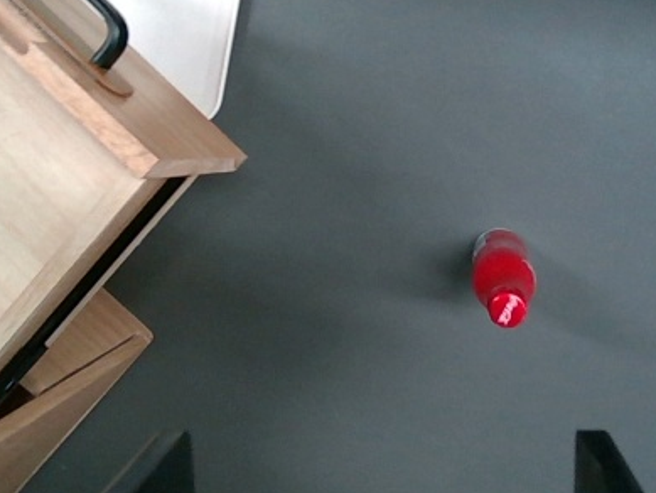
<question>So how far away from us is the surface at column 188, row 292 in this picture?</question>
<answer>707 mm</answer>
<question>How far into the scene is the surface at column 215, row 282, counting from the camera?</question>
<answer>698 mm</answer>
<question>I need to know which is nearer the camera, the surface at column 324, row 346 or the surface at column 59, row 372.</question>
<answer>the surface at column 59, row 372</answer>
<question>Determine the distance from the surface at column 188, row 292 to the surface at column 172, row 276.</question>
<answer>23 mm</answer>
